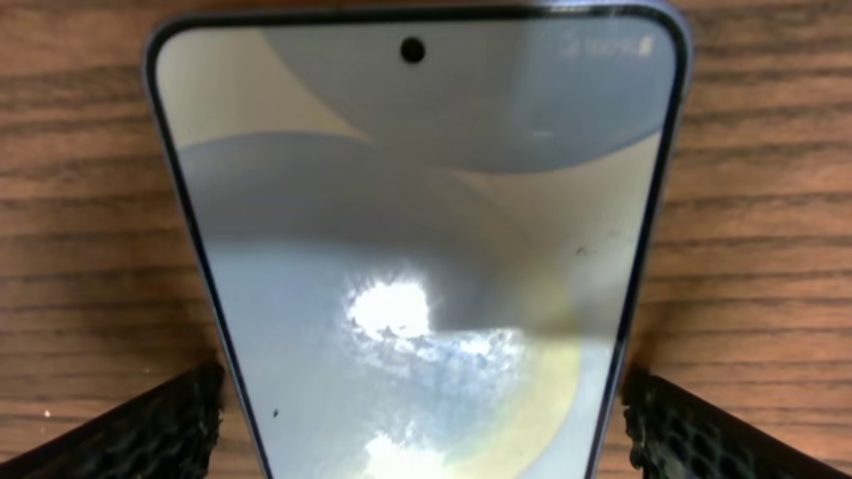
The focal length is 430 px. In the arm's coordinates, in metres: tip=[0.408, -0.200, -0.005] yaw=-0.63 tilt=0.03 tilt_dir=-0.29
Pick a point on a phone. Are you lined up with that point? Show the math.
Phone: pixel (418, 151)
Where the gripper would land: (423, 393)
Gap right in the picture ≈ -0.001 m
Gap up in the picture ≈ 0.055 m
Picture right, in the arm's axes = (cos(yaw), sin(yaw)) = (cos(-0.63), sin(-0.63)) = (0.808, -0.589)
Picture up, in the arm's axes = (-sin(yaw), cos(yaw)) = (0.589, 0.808)
Move = gap right × picture right + gap up × picture up = -0.001 × (0.808, -0.589) + 0.055 × (0.589, 0.808) = (0.032, 0.045) m
Target = tip + move = (0.408, -0.200) + (0.032, 0.045) = (0.440, -0.155) m
Distance to move = √(0.032² + 0.045²) = 0.055 m
Lined up (within 0.02 m)? 0.055 ≥ 0.02, so no
